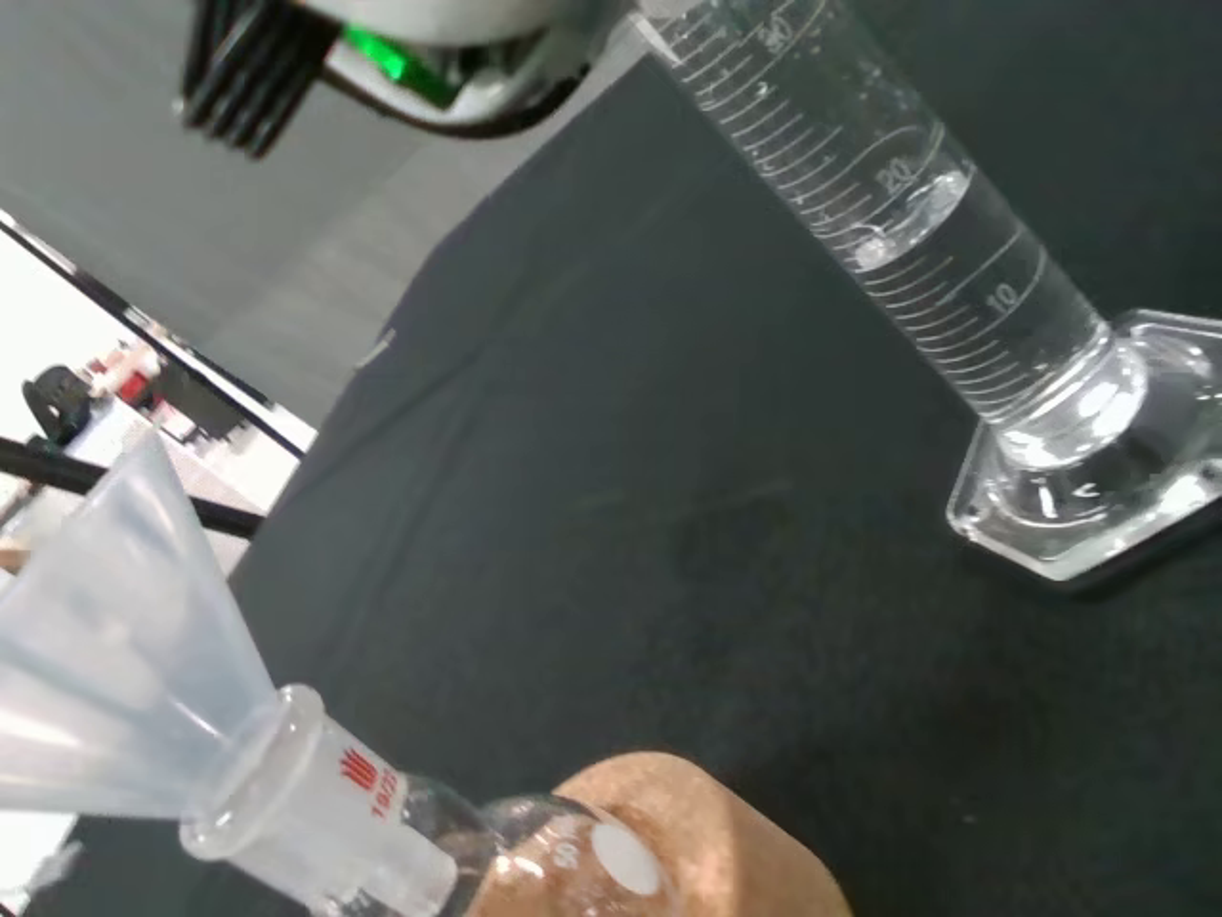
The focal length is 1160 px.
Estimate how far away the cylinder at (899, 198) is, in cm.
18.2
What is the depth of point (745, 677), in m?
0.253
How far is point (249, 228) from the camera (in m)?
1.880
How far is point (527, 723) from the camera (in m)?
0.313
